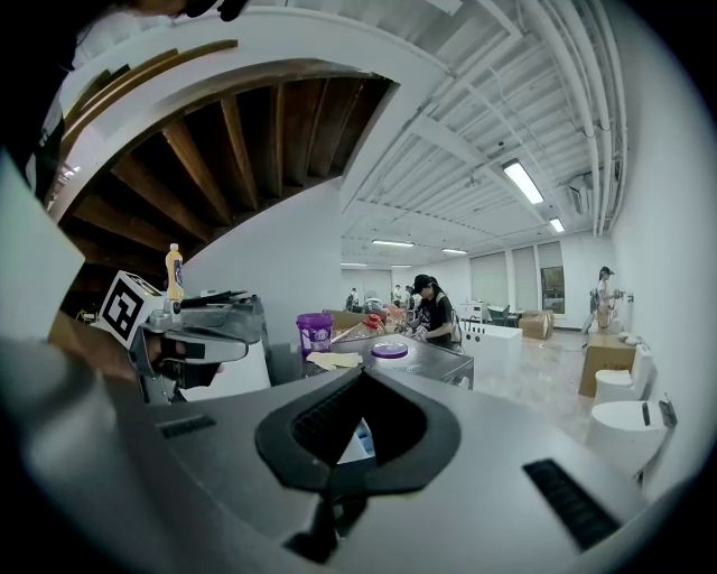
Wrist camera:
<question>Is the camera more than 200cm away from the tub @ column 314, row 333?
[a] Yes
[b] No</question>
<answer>[b] No</answer>
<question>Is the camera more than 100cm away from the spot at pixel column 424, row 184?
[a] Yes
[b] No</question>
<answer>[a] Yes</answer>
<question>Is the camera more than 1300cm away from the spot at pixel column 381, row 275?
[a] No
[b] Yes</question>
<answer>[a] No</answer>
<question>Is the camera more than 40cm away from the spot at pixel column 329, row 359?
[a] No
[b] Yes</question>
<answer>[b] Yes</answer>
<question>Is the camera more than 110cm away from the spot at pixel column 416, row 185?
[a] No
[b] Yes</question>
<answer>[b] Yes</answer>
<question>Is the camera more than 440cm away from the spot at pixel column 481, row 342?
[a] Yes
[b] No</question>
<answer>[b] No</answer>
